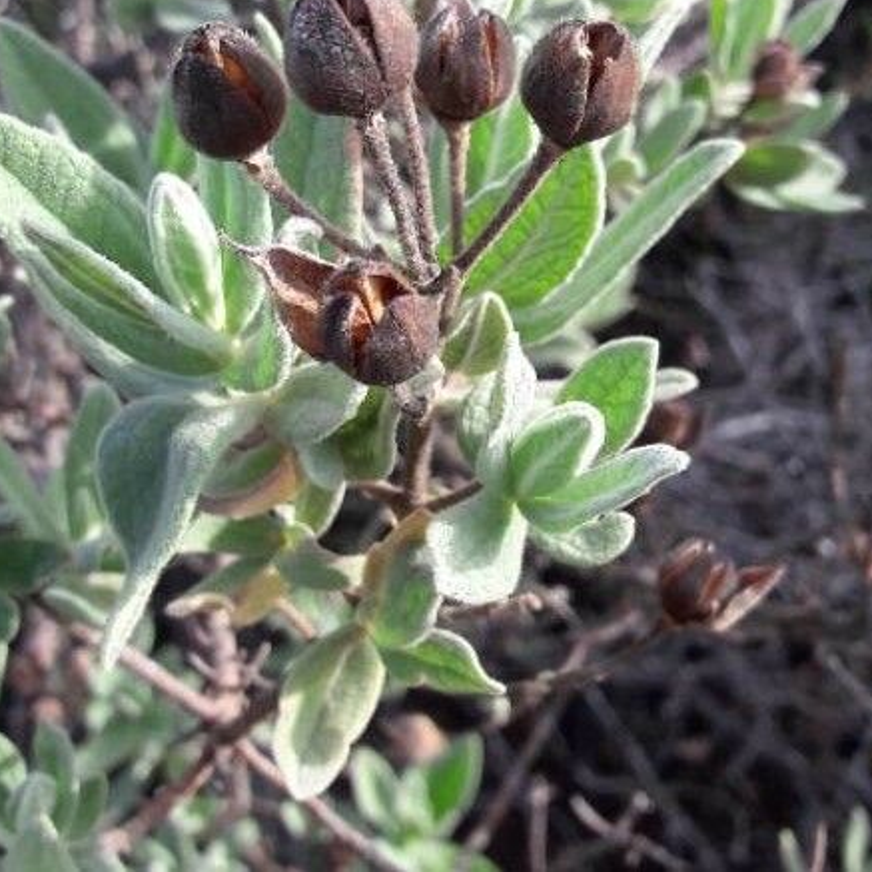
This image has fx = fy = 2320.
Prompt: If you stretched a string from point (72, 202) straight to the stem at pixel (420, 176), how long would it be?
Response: About 2.8 cm.

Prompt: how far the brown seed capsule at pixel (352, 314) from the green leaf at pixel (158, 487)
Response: About 2.7 cm.

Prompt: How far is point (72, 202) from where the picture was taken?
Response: About 17.5 cm.

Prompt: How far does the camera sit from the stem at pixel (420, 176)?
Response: About 16.5 cm.

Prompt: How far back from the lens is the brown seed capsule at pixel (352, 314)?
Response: About 15.3 cm.

